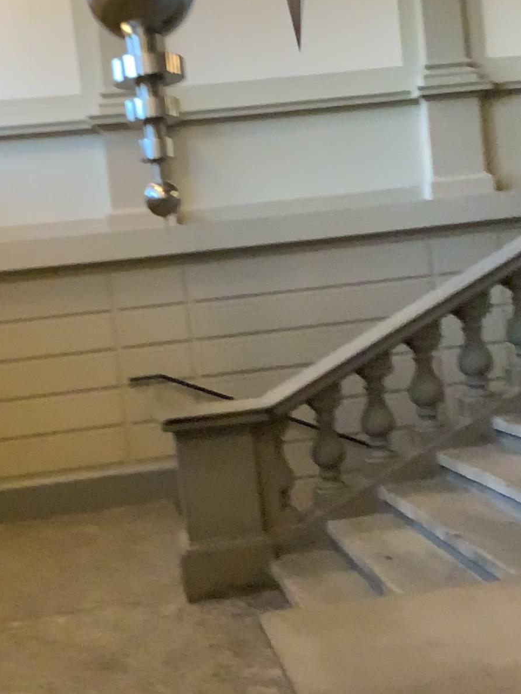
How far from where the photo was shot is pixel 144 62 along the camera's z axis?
4674 mm

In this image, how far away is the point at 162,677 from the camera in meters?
3.90

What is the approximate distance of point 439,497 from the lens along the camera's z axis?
16.1ft

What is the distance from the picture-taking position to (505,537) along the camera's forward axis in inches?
156

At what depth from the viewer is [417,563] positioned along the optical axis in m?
4.18

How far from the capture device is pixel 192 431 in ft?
16.1

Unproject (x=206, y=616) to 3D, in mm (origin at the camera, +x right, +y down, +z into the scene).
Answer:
(-266, 1319, 4596)

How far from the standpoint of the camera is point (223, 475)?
4942mm

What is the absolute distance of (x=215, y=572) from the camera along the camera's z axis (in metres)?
4.83

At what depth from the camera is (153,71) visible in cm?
470
